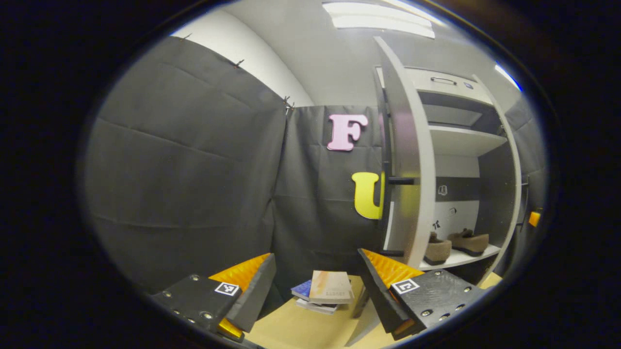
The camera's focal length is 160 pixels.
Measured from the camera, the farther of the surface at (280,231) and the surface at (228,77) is the surface at (280,231).
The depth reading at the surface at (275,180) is 111.7 cm.
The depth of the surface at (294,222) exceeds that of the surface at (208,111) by 42.8 cm.
